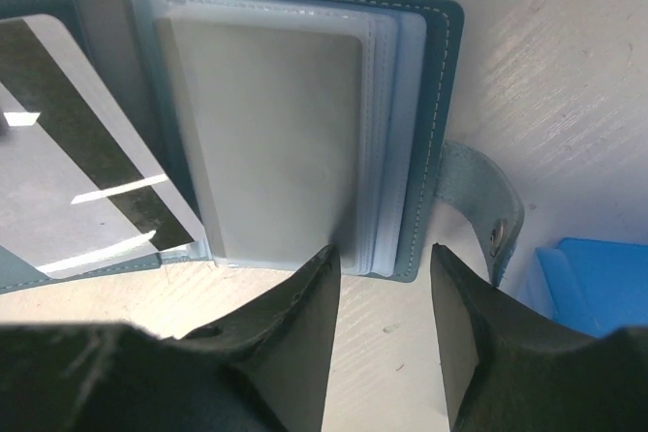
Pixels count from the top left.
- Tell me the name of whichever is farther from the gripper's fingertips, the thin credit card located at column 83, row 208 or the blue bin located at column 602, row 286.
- the thin credit card
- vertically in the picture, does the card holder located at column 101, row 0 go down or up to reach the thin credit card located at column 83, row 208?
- down
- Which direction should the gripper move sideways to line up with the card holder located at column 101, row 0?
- left
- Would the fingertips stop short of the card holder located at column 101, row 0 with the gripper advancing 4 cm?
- no
